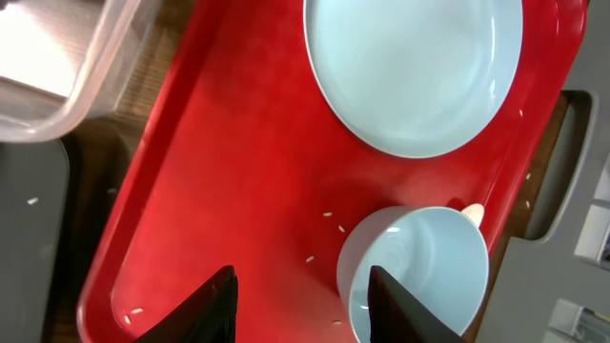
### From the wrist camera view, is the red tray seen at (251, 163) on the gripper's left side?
yes

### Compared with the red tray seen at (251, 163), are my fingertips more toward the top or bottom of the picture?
bottom

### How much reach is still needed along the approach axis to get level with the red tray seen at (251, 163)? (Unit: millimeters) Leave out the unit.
122

